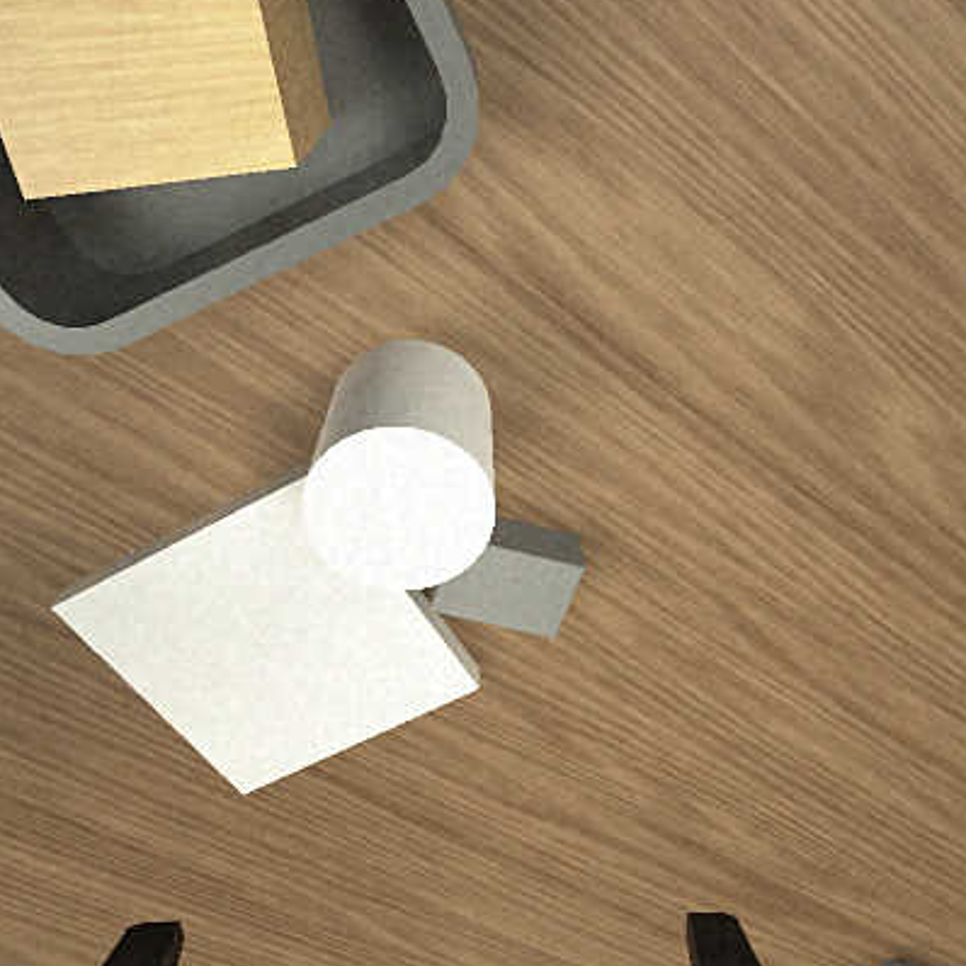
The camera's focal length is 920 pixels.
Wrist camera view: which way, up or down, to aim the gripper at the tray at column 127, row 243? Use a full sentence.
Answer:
To aim directly at the tray at column 127, row 243, the end effector must shift, in its own camera frame, up.
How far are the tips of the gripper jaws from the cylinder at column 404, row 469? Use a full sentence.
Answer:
Measured from the fingertips, the cylinder at column 404, row 469 is 10.0 centimetres away.
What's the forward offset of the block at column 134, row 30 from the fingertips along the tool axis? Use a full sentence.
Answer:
To be level with the block at column 134, row 30, the gripper must still advance 9.7 centimetres.
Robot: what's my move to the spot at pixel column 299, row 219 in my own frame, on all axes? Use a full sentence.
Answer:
I can touch the spot at pixel column 299, row 219 with my fingertips by moving 3.4 centimetres left, 6.7 centimetres up and 11.9 centimetres forward.
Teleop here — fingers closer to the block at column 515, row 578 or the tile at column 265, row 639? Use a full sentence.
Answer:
If you compare the block at column 515, row 578 and the tile at column 265, row 639, the one nearest the gripper jaws is the block.
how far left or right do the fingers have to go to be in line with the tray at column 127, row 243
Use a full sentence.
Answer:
The left/right displacement of the tray at column 127, row 243 relative to the tool tip is 8.2 centimetres left.
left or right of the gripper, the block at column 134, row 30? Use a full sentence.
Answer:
The lateral correction needed for the block at column 134, row 30 is to the left.
